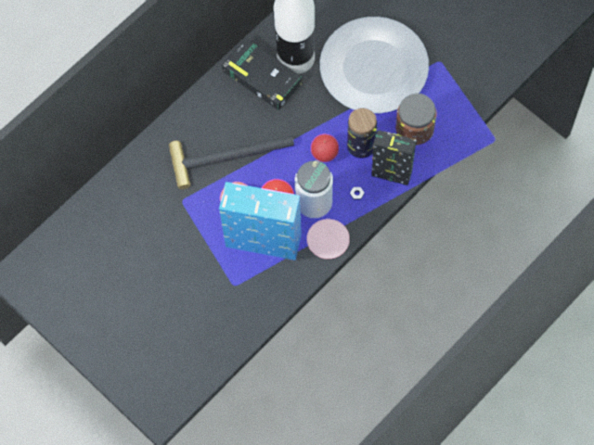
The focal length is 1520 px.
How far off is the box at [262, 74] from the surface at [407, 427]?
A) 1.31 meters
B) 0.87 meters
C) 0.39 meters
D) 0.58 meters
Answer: B
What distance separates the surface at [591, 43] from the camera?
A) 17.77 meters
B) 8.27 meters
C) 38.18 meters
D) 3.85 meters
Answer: D
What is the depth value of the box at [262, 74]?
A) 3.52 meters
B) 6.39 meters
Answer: A
